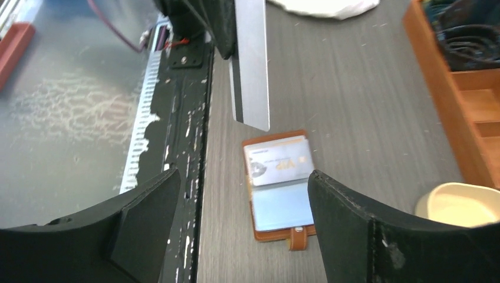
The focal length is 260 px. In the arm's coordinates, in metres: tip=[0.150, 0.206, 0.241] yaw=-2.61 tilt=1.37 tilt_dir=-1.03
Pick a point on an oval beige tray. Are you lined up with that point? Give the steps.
Oval beige tray: at (460, 204)
Going straight down, the gripper lands at: (257, 233)
Offset right in the image: about 0.267 m
Offset up in the image: about 0.030 m
Image right, in the arm's axes = (cos(yaw), sin(yaw)) = (cos(-2.61), sin(-2.61)) = (-0.862, -0.507)
Image up, in the arm's axes = (-sin(yaw), cos(yaw)) = (0.507, -0.862)
Move = offset right * image right + offset up * image up = 0.267 * (-0.862, -0.507) + 0.030 * (0.507, -0.862) = (-0.215, -0.161) m
Target = tip + move = (0.150, 0.206) + (-0.215, -0.161) = (-0.065, 0.045) m
Length of the move = sqrt((-0.215)^2 + (-0.161)^2) = 0.269 m
Lined up (within 0.02 m)? 0.269 >= 0.02, so no
